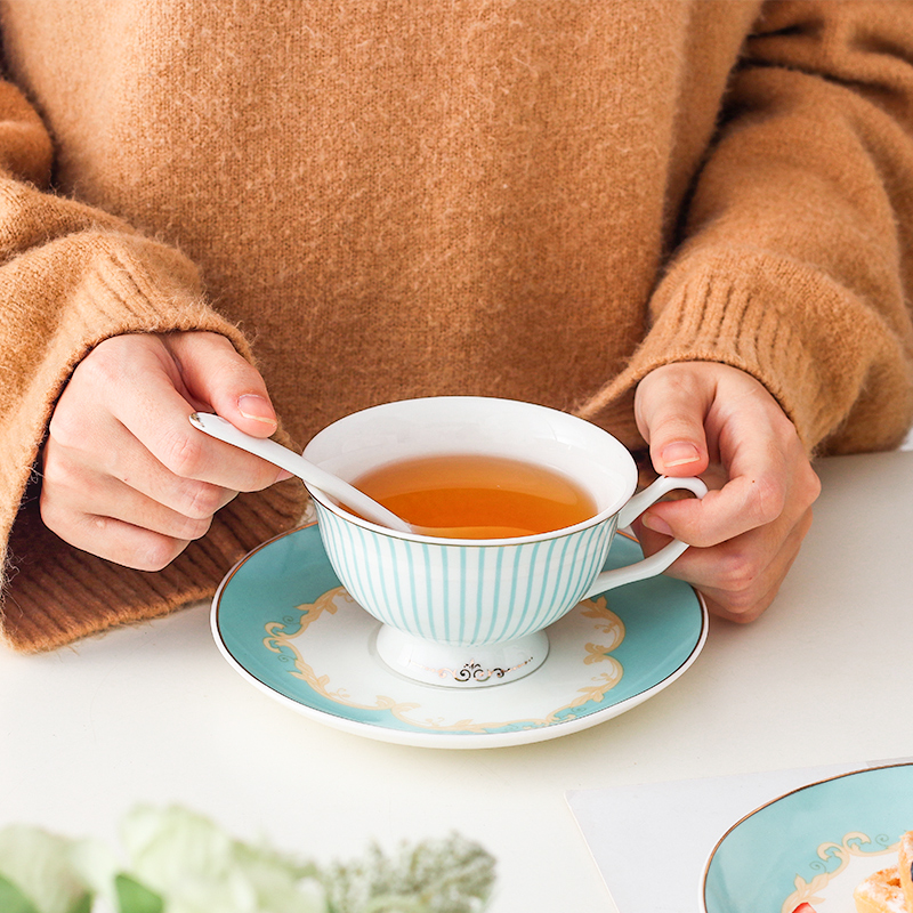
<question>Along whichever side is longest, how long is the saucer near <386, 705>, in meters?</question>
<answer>0.147</answer>
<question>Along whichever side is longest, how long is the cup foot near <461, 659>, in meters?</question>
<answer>0.051</answer>
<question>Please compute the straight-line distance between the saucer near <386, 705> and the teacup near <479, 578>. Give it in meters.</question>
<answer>0.051</answer>
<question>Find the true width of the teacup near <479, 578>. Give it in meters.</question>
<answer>0.116</answer>
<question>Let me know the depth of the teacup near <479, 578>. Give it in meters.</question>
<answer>0.417</answer>
